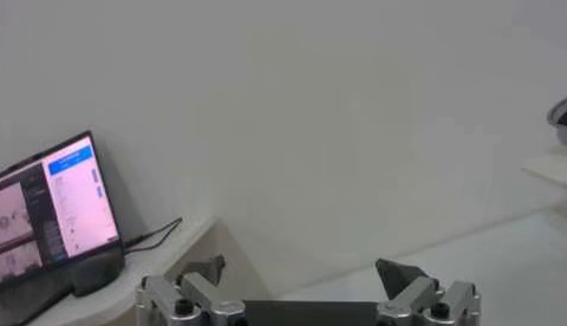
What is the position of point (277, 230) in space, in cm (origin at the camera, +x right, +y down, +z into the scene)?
(-1.2, 13.3, 75.9)

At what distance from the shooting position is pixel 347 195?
2.366ft

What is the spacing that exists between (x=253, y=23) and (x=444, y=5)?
318 millimetres

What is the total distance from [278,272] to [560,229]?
0.52 m

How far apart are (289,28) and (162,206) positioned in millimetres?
426

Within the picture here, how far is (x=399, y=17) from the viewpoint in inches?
25.23

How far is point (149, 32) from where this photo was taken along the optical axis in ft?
2.35

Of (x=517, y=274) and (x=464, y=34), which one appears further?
(x=464, y=34)

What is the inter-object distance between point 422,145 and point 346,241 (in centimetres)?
22.6

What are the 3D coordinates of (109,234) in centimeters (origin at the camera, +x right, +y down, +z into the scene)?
(-33.7, 13.8, 74.9)

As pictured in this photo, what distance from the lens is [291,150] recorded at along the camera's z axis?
2.364ft

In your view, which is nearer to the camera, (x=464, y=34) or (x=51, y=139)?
(x=464, y=34)

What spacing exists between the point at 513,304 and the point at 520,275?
0.205 ft

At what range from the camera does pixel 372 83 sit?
671 mm

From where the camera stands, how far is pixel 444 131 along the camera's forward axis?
0.67 metres

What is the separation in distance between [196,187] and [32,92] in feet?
1.26

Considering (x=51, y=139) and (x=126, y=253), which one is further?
(x=51, y=139)

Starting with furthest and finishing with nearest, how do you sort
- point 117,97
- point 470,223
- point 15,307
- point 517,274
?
1. point 117,97
2. point 470,223
3. point 15,307
4. point 517,274

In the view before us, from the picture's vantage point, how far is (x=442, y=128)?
66.8 centimetres

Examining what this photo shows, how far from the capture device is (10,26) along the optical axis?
0.76m

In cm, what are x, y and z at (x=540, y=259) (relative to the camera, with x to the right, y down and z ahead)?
(36.6, 13.7, 54.3)

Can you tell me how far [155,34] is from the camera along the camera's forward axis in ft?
2.34

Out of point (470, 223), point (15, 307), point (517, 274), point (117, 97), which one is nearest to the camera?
point (517, 274)
